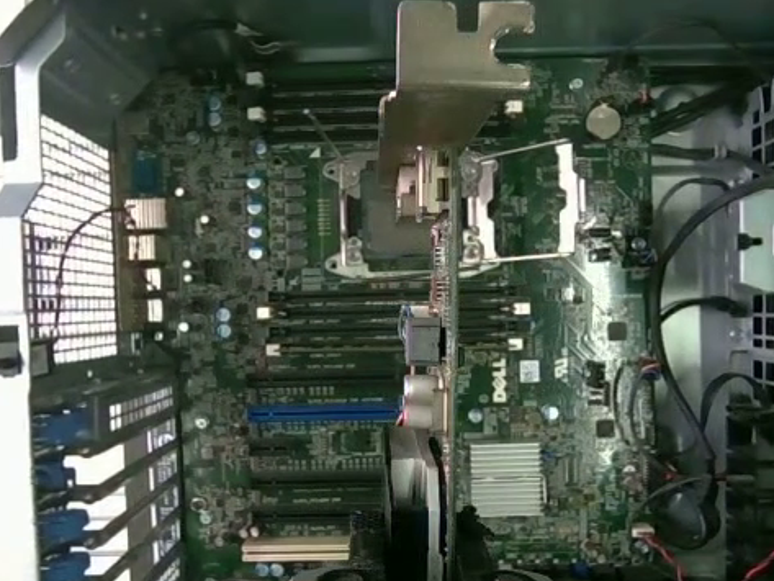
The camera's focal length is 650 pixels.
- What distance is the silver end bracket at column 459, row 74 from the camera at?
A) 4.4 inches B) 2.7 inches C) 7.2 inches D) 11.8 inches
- A
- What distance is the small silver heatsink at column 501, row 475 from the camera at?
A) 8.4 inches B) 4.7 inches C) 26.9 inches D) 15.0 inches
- D
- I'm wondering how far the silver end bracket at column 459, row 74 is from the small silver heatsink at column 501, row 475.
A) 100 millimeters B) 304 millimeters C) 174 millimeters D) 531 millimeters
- B
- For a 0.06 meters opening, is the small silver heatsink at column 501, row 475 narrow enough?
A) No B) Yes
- B
